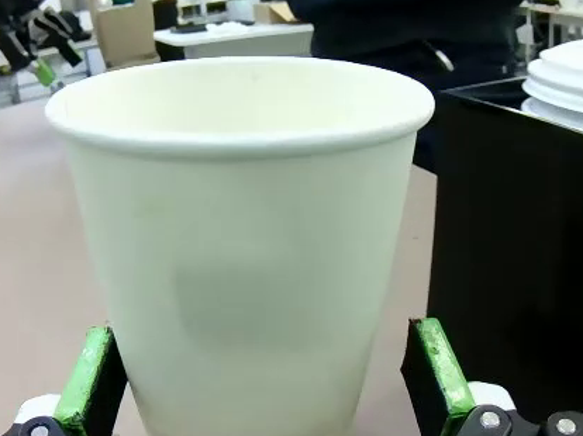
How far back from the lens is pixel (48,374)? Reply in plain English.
Looking through the camera, pixel (48,374) is about 10 inches away.
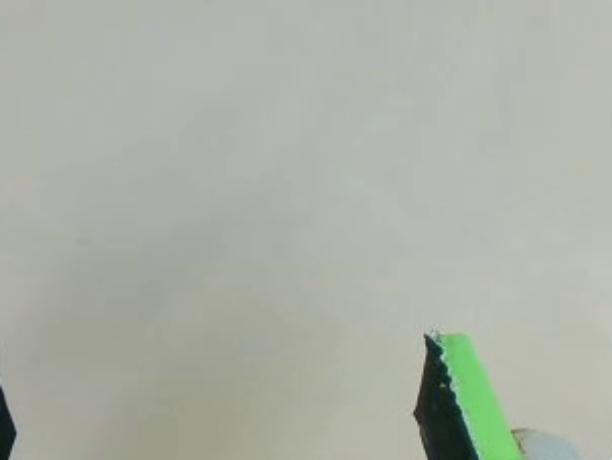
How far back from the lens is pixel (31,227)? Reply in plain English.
Looking through the camera, pixel (31,227) is about 15 inches away.
